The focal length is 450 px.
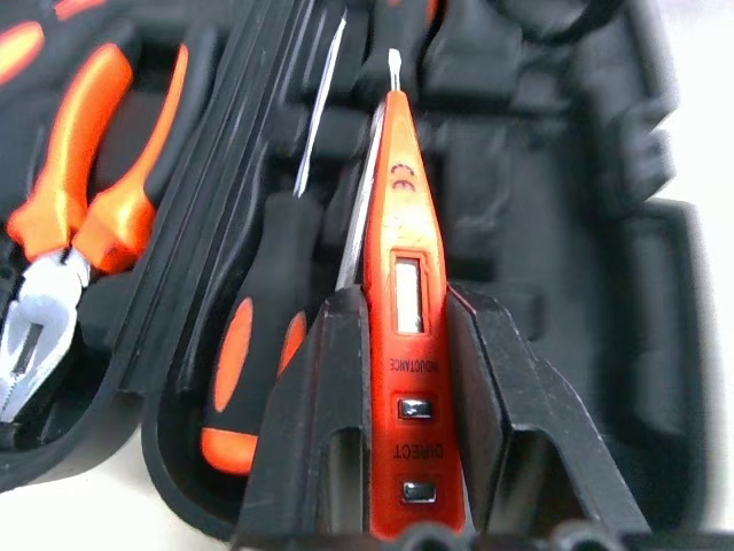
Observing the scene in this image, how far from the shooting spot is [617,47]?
166 mm

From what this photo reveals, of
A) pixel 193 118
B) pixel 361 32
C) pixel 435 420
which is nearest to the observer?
pixel 435 420

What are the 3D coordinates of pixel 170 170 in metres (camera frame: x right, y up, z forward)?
(-0.062, 0.034, 0.143)

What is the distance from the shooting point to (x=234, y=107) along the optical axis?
152 mm

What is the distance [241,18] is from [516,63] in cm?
10.5

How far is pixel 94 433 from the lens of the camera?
116mm

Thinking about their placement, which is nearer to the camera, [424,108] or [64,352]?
[64,352]

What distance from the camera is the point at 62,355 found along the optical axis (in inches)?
5.03

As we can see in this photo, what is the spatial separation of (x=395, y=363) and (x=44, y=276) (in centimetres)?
11.6

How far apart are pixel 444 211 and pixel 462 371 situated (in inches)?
3.01

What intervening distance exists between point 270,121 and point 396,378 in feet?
0.36

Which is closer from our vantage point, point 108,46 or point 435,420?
point 435,420

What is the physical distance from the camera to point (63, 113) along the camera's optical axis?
6.00 inches

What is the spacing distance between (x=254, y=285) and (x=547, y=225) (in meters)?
0.10

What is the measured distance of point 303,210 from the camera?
14.1 cm

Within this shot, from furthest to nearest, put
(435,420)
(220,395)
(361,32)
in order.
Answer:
(361,32)
(220,395)
(435,420)

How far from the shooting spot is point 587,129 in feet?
0.53

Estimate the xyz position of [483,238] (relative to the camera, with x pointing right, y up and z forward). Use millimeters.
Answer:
(35, 12, 139)

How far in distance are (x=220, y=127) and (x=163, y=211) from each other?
0.04m

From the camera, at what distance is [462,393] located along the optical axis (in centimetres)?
7.5

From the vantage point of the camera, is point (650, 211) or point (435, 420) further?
point (650, 211)

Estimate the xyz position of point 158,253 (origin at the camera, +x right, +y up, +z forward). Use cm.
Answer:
(-5.9, 0.7, 12.7)

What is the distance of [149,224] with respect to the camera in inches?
5.60
